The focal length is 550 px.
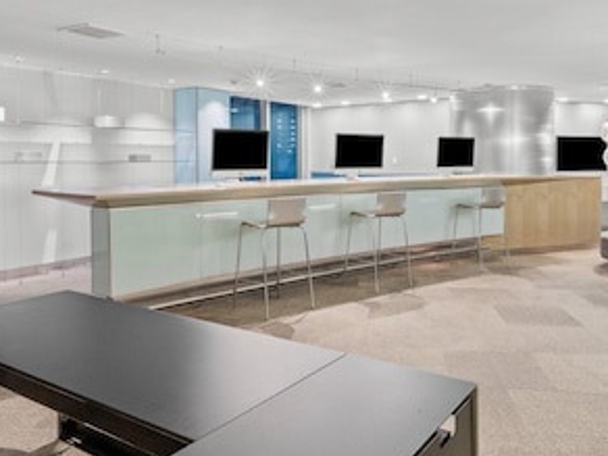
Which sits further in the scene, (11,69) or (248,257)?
(11,69)

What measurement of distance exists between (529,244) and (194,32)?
19.3ft

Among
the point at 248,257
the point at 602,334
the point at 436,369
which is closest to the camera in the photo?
the point at 436,369

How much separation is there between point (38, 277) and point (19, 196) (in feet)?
3.49

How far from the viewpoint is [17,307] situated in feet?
7.97

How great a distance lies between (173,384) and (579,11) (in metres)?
4.29

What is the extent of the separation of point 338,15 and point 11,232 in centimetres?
516

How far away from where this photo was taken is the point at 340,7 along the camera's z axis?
4209mm

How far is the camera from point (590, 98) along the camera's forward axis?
32.2 feet

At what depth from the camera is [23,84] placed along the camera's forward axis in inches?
281

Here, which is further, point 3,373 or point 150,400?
point 3,373

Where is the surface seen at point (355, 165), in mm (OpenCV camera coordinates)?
(660, -817, 6778)

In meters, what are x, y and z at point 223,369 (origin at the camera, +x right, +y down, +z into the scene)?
(-0.24, 0.42, 1.73)

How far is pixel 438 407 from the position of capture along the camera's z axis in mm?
1420

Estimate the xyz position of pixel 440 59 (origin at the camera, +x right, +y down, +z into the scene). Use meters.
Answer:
(1.65, -2.05, 6.29)

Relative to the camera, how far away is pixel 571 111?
1026cm

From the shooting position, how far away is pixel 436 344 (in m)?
4.21

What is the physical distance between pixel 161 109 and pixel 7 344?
7300 millimetres

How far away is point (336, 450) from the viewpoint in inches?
48.5

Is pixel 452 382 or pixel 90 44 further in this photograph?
pixel 90 44

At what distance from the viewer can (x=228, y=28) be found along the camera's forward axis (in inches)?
193

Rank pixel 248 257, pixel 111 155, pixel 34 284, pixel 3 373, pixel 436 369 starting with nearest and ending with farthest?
pixel 3 373 → pixel 436 369 → pixel 248 257 → pixel 34 284 → pixel 111 155

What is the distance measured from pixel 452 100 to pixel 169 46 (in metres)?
5.38
